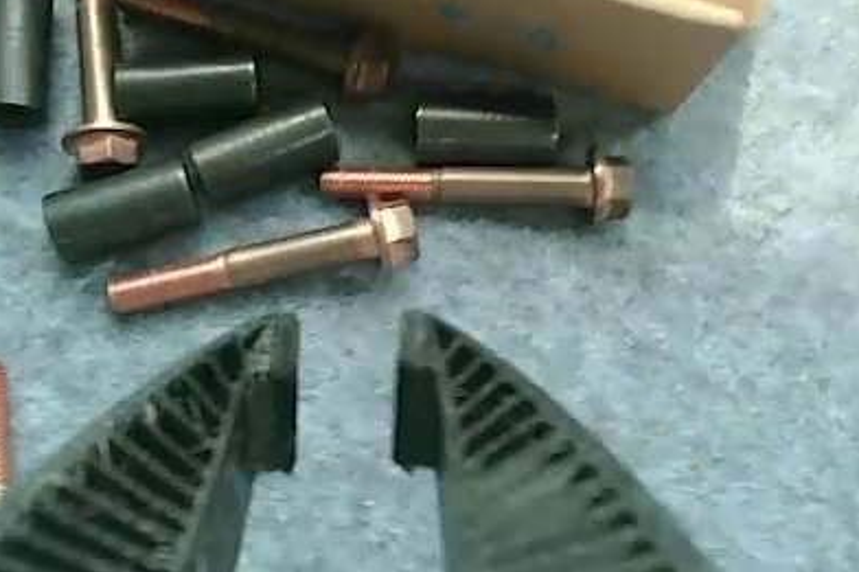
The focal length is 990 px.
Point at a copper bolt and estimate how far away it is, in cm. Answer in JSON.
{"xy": [380, 237], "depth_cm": 23.0}
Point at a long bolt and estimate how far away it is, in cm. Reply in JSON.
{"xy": [367, 62], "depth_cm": 24.2}
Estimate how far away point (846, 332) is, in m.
0.238
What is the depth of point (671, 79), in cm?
23.3
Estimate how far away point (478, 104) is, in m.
0.240
